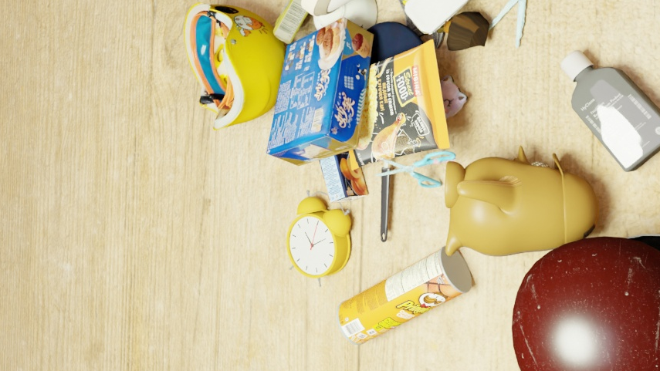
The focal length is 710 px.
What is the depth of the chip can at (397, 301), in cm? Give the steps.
Edge pixels: (339, 327), (467, 263)
Real span across the view ≈ 22.2 cm
Span in the image = √((467 − 339)² + (327 − 263)²) = 143 px
Distance from the camera = focal length × real span ÷ span in the image = 710 × 22.2 ÷ 143 = 110.2 cm
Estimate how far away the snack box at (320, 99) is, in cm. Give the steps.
Edge pixels: (340, 18), (314, 160)
Real span across the view ≈ 23.0 cm
Span in the image = √((340 − 314)² + (160 − 18)²) = 144 px
Distance from the camera = focal length × real span ÷ span in the image = 710 × 23.0 ÷ 144 = 113.4 cm
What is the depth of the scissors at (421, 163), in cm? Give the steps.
Edge pixels: (384, 170), (454, 159)
Real span across the view ≈ 10.8 cm
Span in the image = √((454 − 384)² + (170 − 159)²) = 71 px
Distance from the camera = focal length × real span ÷ span in the image = 710 × 10.8 ÷ 71 = 108.0 cm
